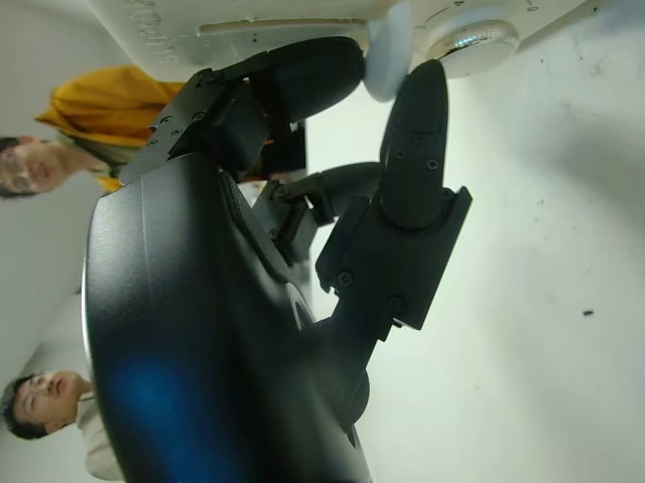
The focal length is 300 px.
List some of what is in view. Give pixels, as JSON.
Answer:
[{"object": "lever knob", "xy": [389, 55]}]

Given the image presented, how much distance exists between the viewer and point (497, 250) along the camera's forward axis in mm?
167

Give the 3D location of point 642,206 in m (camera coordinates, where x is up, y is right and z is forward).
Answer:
(0.010, 0.119, 0.105)

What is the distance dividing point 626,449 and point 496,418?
0.258 ft

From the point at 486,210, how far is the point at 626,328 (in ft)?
0.255

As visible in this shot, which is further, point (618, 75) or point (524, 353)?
point (524, 353)

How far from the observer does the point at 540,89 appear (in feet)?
0.416

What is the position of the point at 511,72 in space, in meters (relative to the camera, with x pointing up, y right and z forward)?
(0.074, 0.090, 0.137)

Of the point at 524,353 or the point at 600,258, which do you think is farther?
the point at 524,353

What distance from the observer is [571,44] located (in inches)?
4.40

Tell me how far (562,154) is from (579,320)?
0.076m

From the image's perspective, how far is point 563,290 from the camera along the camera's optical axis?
5.47 inches

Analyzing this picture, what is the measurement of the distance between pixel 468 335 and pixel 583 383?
69 millimetres

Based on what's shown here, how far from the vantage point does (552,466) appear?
0.529 ft

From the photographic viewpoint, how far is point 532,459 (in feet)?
0.571

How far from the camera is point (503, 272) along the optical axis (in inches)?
6.57

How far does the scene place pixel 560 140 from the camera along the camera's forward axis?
0.125 metres
